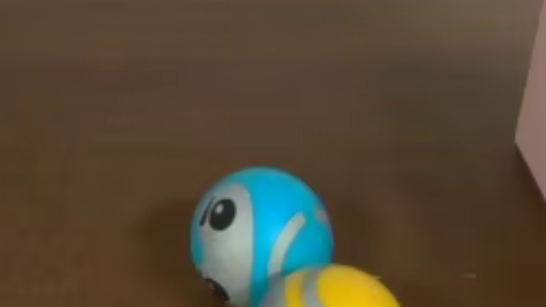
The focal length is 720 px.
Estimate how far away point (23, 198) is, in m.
0.375
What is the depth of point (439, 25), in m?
0.527
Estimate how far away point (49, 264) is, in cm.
33.4
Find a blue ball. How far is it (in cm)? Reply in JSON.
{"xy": [262, 233], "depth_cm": 27.6}
